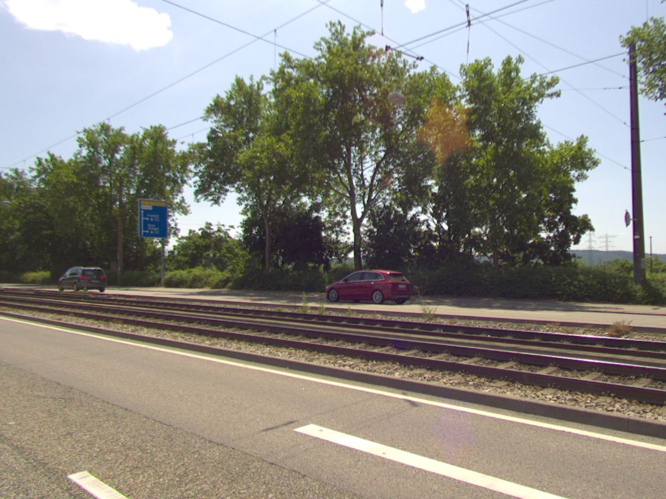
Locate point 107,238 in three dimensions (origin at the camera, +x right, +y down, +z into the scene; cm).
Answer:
(-2392, -116, 6016)

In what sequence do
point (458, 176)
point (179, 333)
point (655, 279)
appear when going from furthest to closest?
point (458, 176)
point (655, 279)
point (179, 333)

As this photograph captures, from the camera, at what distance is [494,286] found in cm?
2663

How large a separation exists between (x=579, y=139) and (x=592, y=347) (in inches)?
818

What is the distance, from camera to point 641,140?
2223 centimetres

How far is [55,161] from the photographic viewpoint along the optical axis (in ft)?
185

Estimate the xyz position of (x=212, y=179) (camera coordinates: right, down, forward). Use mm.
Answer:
(-8702, -5006, 40504)

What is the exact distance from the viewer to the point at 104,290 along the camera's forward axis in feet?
122

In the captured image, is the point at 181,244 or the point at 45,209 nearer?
the point at 181,244

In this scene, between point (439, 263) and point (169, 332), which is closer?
point (169, 332)

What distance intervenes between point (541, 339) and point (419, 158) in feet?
85.1

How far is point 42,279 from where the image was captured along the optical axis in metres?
74.6

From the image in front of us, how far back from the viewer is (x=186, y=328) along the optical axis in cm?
1490

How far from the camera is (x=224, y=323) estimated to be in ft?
48.4

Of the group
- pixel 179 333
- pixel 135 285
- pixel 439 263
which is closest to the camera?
pixel 179 333

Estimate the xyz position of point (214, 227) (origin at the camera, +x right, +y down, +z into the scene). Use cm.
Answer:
(-1309, -244, 6154)

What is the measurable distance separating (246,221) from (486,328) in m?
36.1

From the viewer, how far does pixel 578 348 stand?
360 inches

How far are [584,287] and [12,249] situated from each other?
273ft

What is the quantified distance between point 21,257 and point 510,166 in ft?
250

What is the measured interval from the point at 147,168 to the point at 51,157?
8751 mm

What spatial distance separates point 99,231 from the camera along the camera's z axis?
5890cm

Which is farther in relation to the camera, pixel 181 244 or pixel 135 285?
pixel 181 244
